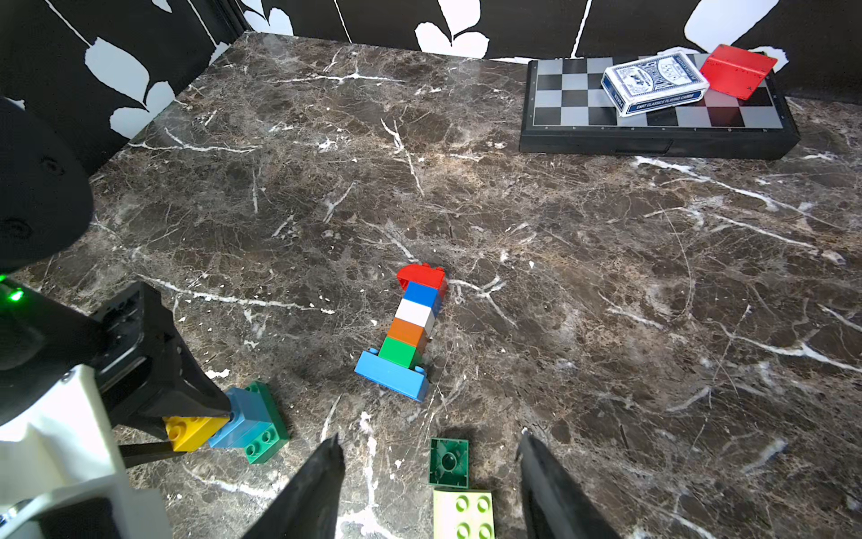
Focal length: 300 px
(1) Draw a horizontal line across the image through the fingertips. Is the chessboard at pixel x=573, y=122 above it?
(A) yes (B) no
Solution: A
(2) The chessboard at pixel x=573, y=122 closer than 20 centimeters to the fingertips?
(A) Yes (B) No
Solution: B
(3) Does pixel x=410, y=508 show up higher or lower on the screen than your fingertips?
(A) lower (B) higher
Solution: A
